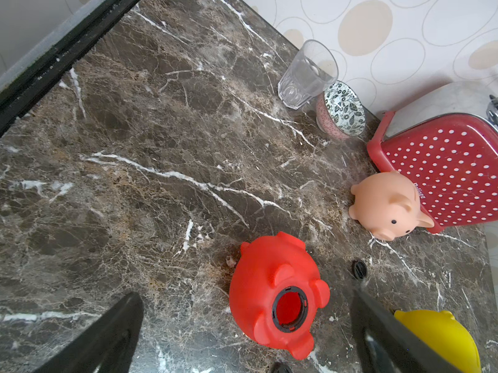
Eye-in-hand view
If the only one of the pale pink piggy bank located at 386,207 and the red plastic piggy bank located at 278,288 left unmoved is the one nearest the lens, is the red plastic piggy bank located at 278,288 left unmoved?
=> yes
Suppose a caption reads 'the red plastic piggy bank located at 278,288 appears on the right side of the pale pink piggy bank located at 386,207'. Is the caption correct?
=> no
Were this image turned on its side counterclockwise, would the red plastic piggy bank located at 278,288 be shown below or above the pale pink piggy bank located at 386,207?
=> below
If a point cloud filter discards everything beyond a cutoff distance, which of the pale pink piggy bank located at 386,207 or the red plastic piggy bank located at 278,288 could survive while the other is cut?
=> the red plastic piggy bank
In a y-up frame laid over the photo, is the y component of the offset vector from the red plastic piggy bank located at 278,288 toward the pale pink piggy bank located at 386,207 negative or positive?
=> positive
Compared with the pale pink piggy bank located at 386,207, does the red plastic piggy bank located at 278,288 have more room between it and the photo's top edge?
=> yes
